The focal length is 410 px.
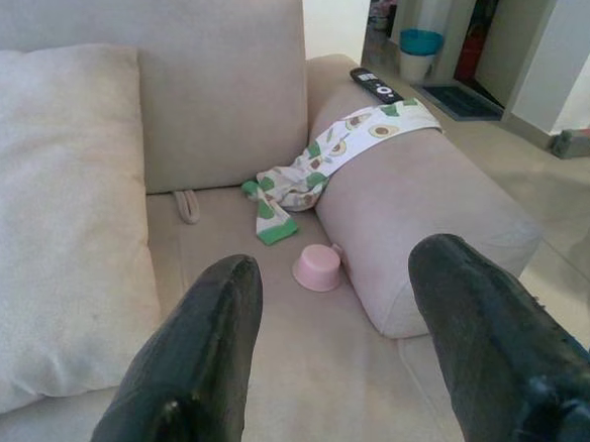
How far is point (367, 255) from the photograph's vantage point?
24.41 inches

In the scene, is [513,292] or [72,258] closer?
[513,292]

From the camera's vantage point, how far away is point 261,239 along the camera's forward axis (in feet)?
2.442

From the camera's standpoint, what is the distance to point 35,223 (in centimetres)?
49.0

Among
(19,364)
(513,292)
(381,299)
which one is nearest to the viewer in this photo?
(513,292)

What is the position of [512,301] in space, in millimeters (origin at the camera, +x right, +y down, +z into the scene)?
(37, 14, 69)

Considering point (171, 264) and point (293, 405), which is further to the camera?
point (171, 264)

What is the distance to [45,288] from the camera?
457mm

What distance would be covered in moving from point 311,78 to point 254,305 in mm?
943

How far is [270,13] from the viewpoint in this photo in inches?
30.49

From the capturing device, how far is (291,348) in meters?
0.571

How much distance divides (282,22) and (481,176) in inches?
18.34

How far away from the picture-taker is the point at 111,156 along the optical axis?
572 mm

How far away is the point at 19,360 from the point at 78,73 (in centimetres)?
42.0

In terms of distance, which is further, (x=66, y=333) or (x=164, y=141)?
(x=164, y=141)

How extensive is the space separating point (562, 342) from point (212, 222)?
2.435 feet

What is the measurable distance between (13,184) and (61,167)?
0.057 m

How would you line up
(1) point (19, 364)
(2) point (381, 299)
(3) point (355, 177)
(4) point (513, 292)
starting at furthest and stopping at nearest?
1. (3) point (355, 177)
2. (2) point (381, 299)
3. (1) point (19, 364)
4. (4) point (513, 292)

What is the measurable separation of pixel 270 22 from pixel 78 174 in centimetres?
46.2

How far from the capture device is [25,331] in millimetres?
437

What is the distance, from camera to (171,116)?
0.784m

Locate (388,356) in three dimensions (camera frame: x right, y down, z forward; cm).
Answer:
(13.0, 19.0, 57.3)

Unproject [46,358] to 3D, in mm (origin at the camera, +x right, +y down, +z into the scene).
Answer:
(-264, 147, 437)
